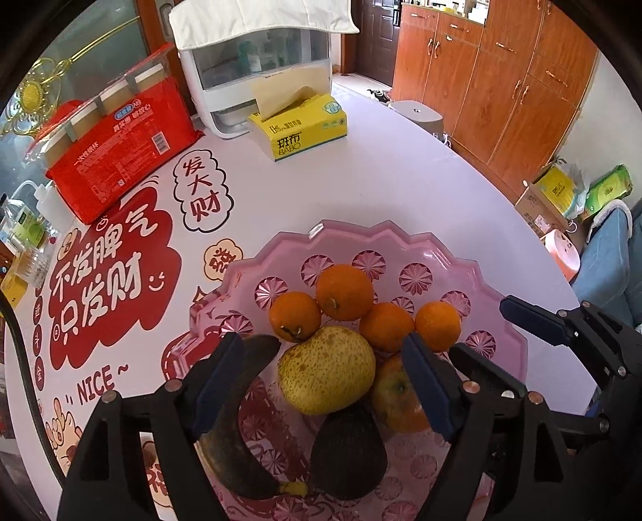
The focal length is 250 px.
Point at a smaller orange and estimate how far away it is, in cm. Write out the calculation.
Pixel: (295, 314)
Endpoints: (272, 328), (317, 305)
Apparent size = √((317 − 272)² + (328 − 305)²) = 51 px
Actual size ≈ 3.8 cm
Depth = focal length × actual size ÷ apparent size = 250 × 3.8 ÷ 51 = 18.6 cm
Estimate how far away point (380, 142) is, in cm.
36.2
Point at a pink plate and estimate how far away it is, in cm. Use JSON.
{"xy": [411, 270], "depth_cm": 20.1}
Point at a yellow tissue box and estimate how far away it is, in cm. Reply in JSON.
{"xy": [306, 125], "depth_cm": 31.1}
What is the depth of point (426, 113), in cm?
102.2
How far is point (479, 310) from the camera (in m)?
0.173
